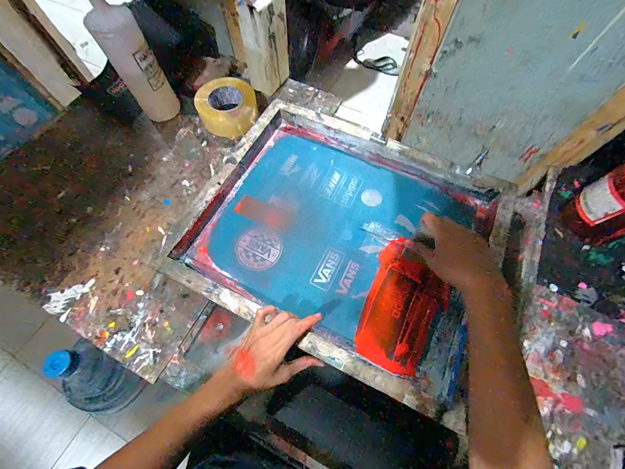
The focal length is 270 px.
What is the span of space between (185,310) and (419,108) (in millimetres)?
652

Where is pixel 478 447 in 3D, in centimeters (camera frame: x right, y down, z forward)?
(18.6, 23.8, 30.0)

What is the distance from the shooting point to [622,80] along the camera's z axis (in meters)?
0.426

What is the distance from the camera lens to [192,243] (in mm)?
509

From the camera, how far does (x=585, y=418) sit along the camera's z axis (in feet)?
1.302

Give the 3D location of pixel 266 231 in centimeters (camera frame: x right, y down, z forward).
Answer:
(-9.0, -0.7, 52.5)

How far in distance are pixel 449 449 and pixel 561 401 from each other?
22.7 cm

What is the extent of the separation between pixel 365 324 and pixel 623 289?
46.2 centimetres

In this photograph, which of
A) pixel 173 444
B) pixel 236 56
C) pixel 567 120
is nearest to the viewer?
pixel 173 444

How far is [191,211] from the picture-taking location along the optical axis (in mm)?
497

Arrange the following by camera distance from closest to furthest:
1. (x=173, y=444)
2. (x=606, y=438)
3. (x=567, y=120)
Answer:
(x=173, y=444) < (x=606, y=438) < (x=567, y=120)

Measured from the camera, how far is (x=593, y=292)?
0.470 meters

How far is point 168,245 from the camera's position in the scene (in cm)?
46.6

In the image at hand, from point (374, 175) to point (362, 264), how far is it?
0.689 ft

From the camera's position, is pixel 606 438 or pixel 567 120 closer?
pixel 606 438

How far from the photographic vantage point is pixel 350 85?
5.770 ft

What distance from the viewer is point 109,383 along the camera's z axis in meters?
0.661

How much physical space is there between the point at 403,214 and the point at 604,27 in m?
0.387

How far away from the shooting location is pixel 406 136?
693 millimetres

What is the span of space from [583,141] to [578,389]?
453 millimetres

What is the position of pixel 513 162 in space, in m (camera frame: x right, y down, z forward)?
(0.462, -0.167, 0.618)

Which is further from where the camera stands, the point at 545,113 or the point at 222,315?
the point at 545,113

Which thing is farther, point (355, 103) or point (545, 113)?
point (355, 103)
